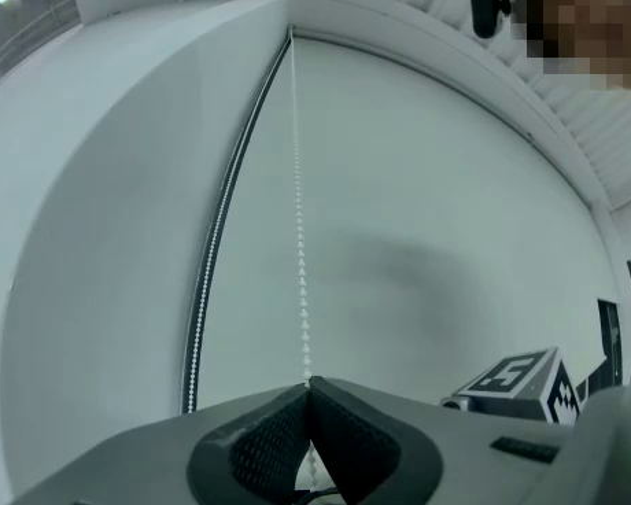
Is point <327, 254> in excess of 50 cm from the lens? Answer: No
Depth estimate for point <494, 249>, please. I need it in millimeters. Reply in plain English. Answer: From where the picture was taken, point <494, 249> is about 388 mm away.
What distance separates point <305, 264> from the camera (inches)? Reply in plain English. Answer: In camera coordinates, point <305, 264> has a depth of 11.4 in.
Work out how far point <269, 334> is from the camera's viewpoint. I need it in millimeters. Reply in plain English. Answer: The range from the camera to point <269, 334> is 242 mm.
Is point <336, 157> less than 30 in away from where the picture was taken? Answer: Yes
